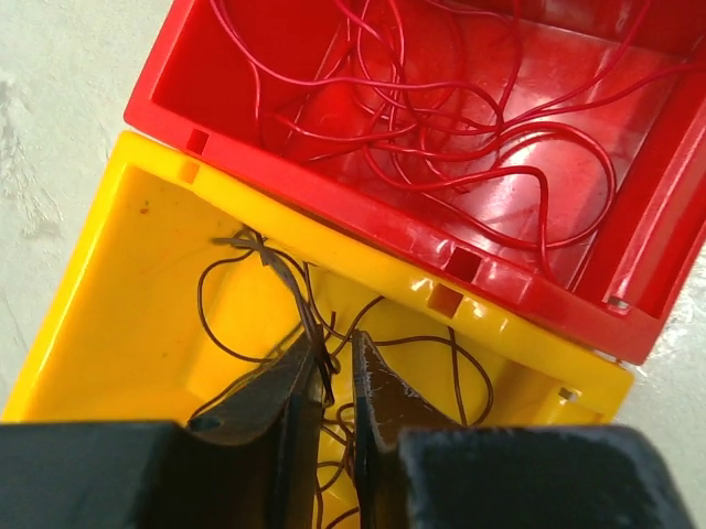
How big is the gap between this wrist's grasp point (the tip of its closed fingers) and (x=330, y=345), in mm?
45

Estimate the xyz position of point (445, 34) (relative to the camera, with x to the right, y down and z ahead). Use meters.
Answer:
(0.037, -0.101, 0.185)

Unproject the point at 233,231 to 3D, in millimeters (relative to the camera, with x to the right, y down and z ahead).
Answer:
(-57, -16, 193)

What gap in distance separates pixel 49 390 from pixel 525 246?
18.5 centimetres

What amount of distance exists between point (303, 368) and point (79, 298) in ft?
0.315

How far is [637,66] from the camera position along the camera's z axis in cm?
15.9

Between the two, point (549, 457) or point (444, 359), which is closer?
point (549, 457)

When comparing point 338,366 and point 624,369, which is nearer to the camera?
point 624,369

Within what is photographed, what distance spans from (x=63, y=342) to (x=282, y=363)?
0.095m

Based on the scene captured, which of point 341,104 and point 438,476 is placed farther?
point 341,104

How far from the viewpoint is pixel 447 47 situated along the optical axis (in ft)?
0.607

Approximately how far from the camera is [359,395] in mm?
88

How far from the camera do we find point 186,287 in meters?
0.189

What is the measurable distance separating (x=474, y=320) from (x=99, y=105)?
0.875 ft

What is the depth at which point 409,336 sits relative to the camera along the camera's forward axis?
0.181 meters

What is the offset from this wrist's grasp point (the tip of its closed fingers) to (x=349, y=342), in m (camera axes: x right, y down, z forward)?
(0.003, 0.008, 0.040)

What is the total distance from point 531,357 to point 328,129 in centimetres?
14.0

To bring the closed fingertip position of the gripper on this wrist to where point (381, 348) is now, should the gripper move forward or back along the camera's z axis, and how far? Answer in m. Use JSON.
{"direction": "forward", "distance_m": 0.037}

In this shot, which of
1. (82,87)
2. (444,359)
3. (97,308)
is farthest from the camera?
(82,87)

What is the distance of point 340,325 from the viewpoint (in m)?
0.191

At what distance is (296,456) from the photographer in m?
0.085

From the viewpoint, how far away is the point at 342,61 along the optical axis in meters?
0.196

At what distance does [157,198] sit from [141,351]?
0.228 ft

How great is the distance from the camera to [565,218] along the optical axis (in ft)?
0.543

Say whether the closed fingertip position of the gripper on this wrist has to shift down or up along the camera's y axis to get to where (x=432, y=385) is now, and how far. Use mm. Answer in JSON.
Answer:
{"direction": "down", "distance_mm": 24}

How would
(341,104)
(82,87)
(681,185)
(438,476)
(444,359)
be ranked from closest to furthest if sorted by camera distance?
(438,476) < (681,185) < (444,359) < (341,104) < (82,87)

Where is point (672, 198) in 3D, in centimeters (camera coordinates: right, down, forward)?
(8.7, -1.9, 11.8)
